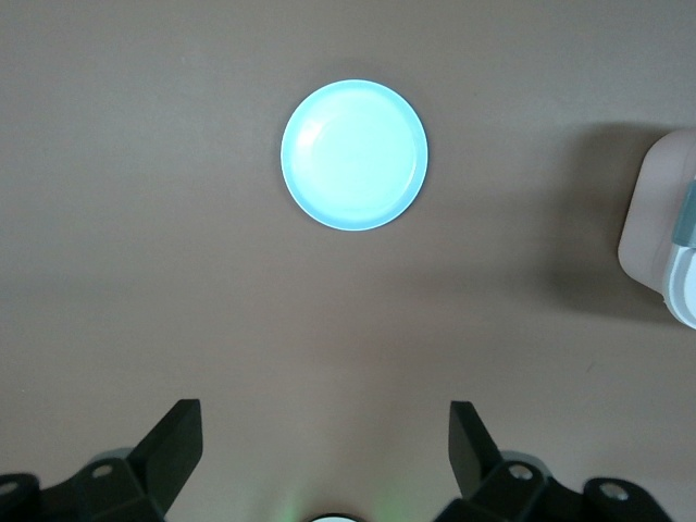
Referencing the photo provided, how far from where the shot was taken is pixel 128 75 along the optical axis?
53.3cm

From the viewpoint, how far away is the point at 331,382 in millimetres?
629

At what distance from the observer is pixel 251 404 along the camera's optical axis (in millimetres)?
641

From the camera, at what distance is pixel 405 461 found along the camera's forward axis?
658 mm

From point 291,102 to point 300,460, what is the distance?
53.1cm

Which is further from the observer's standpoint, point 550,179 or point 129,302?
point 129,302

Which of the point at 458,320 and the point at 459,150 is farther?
the point at 458,320

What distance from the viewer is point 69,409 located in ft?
2.14

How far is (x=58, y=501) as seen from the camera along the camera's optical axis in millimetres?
101

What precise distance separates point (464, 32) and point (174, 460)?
0.55 metres

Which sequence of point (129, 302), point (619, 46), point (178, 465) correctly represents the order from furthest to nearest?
point (129, 302) → point (619, 46) → point (178, 465)

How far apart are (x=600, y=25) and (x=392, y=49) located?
25.3 centimetres

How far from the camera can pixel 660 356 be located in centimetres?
60.5

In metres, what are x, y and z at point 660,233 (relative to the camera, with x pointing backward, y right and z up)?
(-0.466, 0.345, 0.036)

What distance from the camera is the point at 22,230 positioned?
585 millimetres

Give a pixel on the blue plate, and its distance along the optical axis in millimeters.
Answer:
(353, 156), 543 millimeters

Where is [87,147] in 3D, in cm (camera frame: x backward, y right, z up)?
(-55.5, -35.1, 15.7)

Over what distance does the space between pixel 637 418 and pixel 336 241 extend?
0.53m
